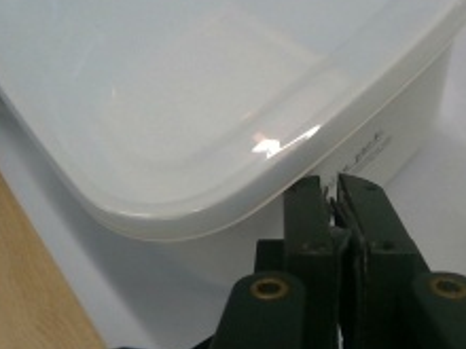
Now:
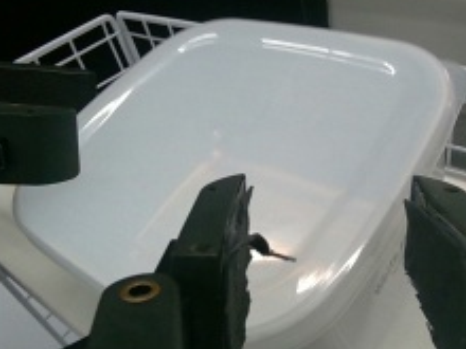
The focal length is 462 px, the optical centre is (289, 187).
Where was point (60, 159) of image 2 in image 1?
moved
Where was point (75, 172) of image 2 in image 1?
moved
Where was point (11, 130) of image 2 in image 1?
moved
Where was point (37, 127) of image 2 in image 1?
moved
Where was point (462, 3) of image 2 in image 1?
out of view
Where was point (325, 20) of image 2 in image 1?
out of view
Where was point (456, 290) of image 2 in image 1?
on the gripper
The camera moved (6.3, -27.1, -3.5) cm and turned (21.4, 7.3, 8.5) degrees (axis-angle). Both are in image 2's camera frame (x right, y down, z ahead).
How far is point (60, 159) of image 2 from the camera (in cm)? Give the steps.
Match in image 1: it moved, so can't triangulate
Estimated depth ≈ 13.9 cm
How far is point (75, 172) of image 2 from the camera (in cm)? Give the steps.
Match in image 1: it moved, so can't triangulate
Estimated depth ≈ 14.4 cm
